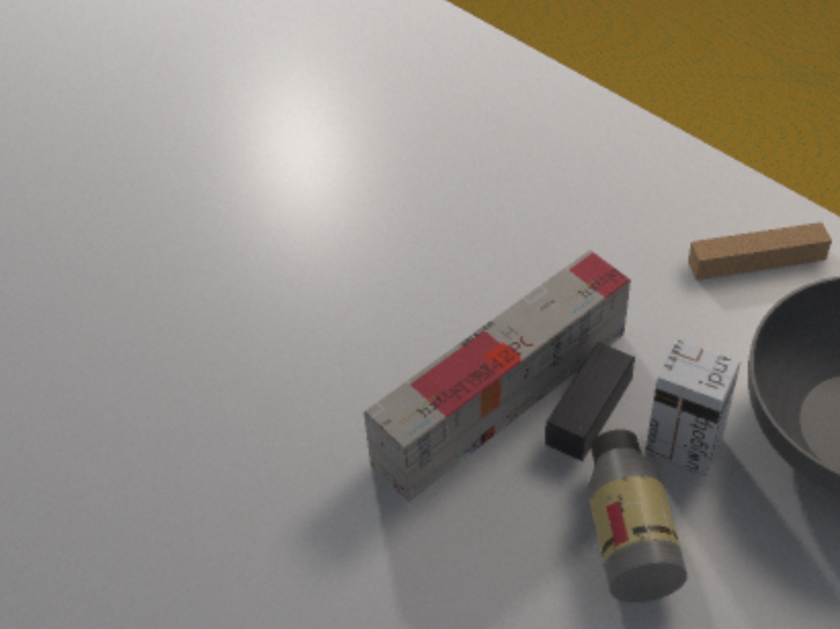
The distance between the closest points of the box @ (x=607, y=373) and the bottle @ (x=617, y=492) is 5mm.
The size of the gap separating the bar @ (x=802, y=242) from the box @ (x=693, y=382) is 124mm.
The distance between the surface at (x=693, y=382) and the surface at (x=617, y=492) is 79mm.
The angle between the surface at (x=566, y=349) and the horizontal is 90 deg.
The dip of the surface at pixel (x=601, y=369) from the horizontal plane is 0 deg.
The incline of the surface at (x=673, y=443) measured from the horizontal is 90 deg.
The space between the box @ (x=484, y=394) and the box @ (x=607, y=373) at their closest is 4mm.
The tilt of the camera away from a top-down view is 40 deg.
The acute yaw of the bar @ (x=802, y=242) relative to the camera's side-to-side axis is 9 deg.
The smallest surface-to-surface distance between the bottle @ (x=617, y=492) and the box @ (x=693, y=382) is 9mm.
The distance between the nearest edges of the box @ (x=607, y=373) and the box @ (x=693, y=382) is 30mm.
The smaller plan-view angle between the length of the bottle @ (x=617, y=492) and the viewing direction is 3 deg.
